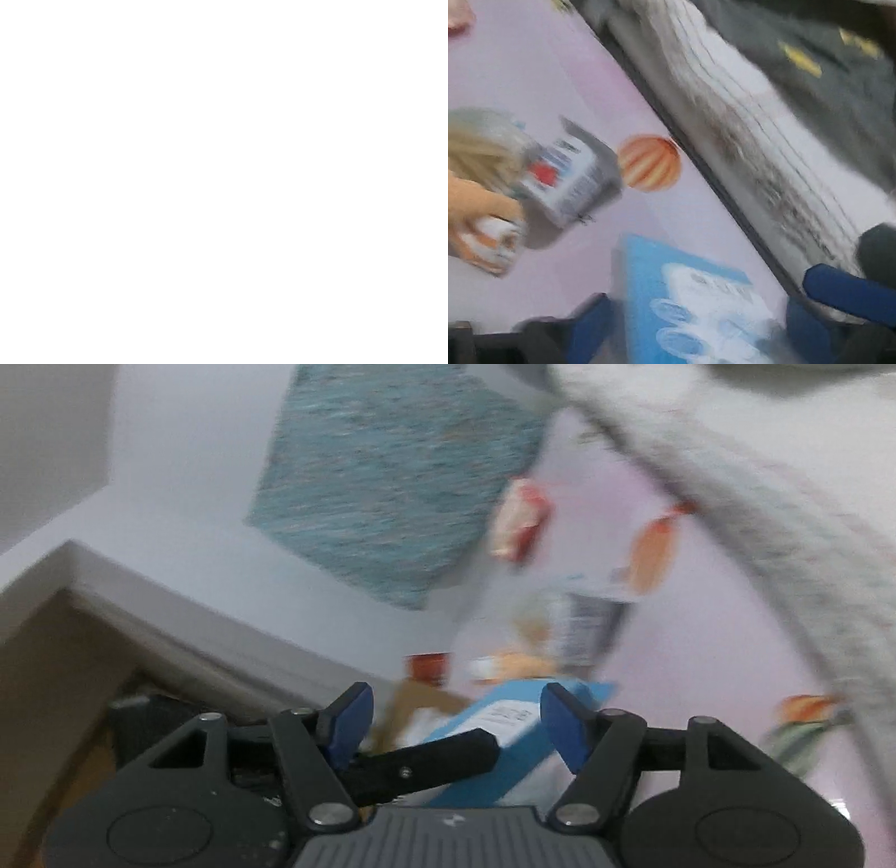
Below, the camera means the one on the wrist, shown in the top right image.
delta depth the pink mat near (x=511, y=25) vs the spot at pixel (x=694, y=167)? Answer: About 83 millimetres
Need depth of the striped white blanket near (x=747, y=125) from the camera. Answer: About 343 millimetres
distance camera the spot at pixel (x=486, y=111) Answer: About 314 millimetres
I'd like the distance from the camera to the spot at pixel (x=660, y=16). Answer: About 402 millimetres
